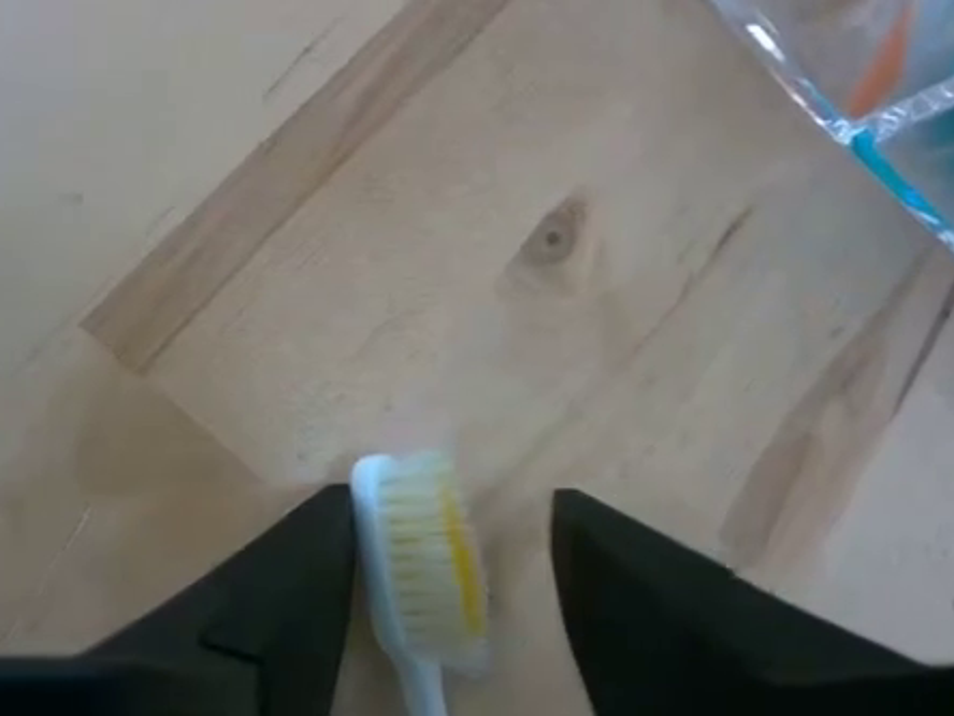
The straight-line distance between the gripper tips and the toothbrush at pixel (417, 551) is 15 mm.
